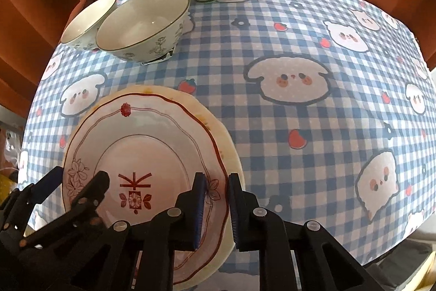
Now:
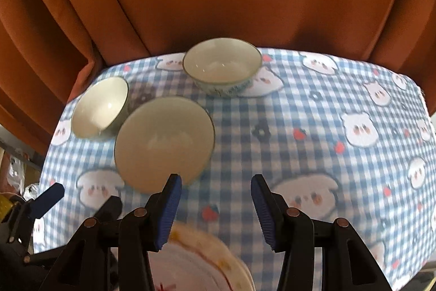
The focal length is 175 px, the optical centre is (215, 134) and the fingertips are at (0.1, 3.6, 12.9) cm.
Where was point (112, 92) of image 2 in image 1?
[100, 8]
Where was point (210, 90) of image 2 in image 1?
out of view
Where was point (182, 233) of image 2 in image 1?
[156, 89]
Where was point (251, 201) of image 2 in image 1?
[231, 74]
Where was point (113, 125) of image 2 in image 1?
[98, 23]
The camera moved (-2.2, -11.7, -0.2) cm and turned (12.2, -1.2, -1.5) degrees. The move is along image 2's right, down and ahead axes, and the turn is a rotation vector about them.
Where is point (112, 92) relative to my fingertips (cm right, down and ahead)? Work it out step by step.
Match in image 1: (100, 8)
Lens distortion: too large to triangulate
Depth: about 26.9 cm
Right of the camera: about -18.6 cm
Down from the camera: about -7.6 cm
From the fingertips = (right, down, depth) - fingertips = (-18.6, -7.6, 26.9) - (0.1, 3.6, 12.9) = (-18.7, -11.2, 14.0) cm
Between the fingers? no
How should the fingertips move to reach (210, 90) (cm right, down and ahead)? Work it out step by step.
Match in image 1: out of view, so can't triangulate
Depth: about 24.9 cm
Right of the camera = (x - centre x) * depth / focal length = (210 - 215) * 24.9 / 175 = -0.7 cm
Down from the camera = (y - centre y) * depth / focal length = (90 - 134) * 24.9 / 175 = -6.3 cm
From the fingertips = (right, down, depth) - fingertips = (-0.7, -6.3, 24.9) - (0.1, 3.6, 12.9) = (-0.8, -9.9, 12.0) cm
Between the fingers? no
